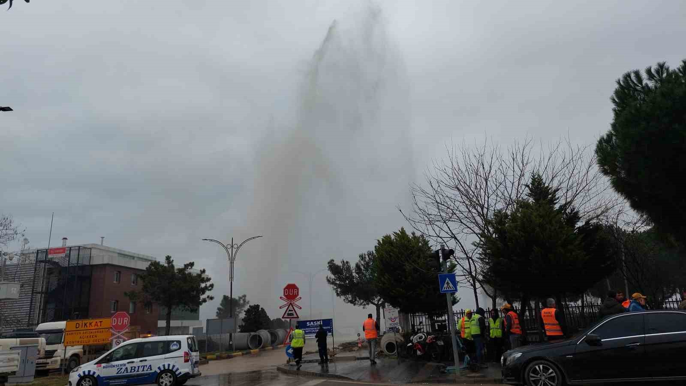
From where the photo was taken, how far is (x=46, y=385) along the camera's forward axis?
54.5ft

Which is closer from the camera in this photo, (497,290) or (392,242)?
(497,290)

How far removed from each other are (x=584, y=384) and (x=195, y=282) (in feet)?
132

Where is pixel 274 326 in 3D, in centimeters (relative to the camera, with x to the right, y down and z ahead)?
(-1018, 1980, 6919)

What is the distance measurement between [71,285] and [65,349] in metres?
35.3

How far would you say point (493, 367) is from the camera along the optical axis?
45.0ft

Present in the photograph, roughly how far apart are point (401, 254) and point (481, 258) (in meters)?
3.51

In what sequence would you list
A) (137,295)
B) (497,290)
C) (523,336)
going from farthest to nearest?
(137,295) → (497,290) → (523,336)

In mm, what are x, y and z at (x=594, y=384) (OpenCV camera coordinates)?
(4500, 3438, 8367)

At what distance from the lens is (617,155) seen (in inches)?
586

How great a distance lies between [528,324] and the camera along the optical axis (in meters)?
21.3

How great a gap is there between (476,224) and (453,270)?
4.16 metres

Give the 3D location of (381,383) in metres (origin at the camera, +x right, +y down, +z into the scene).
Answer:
(1.04, 5.17, 12.70)

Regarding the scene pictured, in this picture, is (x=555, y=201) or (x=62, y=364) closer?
(x=555, y=201)

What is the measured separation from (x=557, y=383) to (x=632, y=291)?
34.2 meters

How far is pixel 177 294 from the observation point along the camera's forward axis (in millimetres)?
43000

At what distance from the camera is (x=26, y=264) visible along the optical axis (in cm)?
5203

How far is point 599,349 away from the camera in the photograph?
8.35 m

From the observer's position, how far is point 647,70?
1405cm

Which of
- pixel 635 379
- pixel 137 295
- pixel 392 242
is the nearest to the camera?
pixel 635 379

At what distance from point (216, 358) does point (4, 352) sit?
610 inches

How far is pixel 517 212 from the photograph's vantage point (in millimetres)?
15594

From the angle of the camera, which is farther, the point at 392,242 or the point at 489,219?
the point at 392,242
